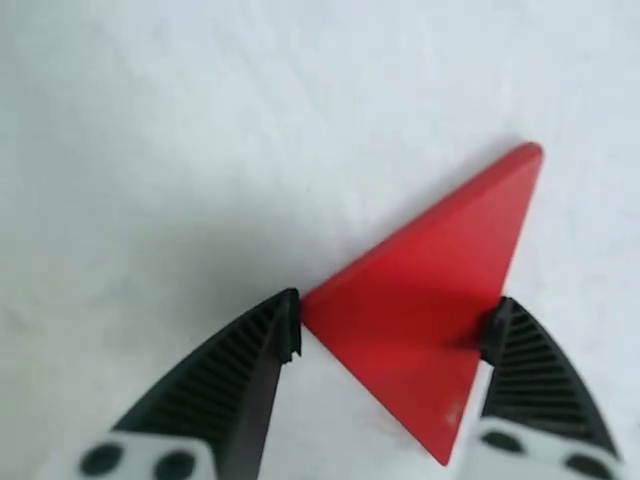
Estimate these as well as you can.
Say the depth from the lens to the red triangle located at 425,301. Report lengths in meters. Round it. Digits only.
0.12

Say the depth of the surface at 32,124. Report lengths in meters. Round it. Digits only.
0.11

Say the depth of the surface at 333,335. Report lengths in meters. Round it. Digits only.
0.12

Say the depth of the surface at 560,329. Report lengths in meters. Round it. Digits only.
0.13

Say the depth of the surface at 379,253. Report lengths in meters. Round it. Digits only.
0.11

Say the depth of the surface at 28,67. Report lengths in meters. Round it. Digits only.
0.10

